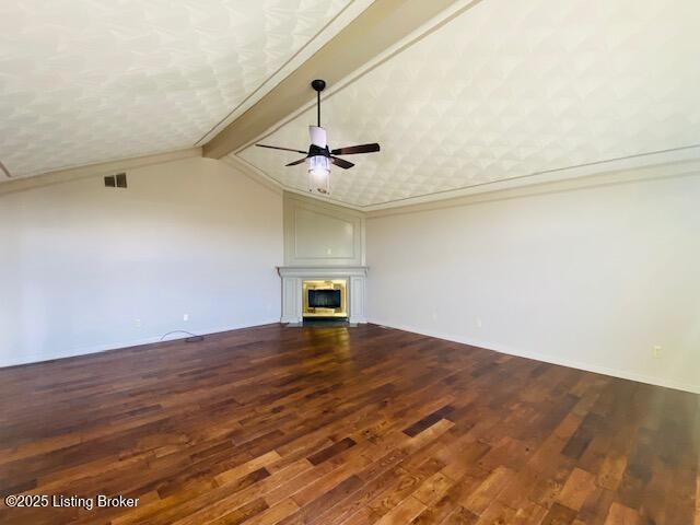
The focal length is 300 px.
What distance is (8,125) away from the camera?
2512 mm

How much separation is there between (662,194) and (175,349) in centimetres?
646

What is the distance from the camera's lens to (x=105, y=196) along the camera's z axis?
175 inches

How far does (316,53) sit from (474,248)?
3.58m

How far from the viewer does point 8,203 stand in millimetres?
3805

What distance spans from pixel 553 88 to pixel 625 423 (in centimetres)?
288

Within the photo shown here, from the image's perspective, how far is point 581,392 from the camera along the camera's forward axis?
3193 millimetres

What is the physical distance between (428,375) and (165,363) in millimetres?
3339

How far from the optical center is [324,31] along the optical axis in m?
2.37

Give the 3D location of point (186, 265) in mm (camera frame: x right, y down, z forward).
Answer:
(-2789, 47, 5195)

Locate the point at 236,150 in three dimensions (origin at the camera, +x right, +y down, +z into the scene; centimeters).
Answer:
(-179, -177, 482)

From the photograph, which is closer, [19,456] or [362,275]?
[19,456]

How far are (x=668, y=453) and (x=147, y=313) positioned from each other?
612 centimetres

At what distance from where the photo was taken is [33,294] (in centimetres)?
394

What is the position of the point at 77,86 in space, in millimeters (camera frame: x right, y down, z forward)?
(-2044, -1315, 2281)

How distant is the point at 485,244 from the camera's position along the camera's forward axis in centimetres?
477

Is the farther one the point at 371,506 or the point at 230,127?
the point at 230,127

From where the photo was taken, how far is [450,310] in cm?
520

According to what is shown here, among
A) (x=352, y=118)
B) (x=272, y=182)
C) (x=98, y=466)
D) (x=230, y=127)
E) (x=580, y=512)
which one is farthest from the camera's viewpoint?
(x=272, y=182)

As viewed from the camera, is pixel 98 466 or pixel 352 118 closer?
pixel 98 466

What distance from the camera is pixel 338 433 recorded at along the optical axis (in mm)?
2426

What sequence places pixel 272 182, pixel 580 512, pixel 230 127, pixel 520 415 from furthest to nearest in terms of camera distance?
1. pixel 272 182
2. pixel 230 127
3. pixel 520 415
4. pixel 580 512

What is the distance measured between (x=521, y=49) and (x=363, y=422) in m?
3.15
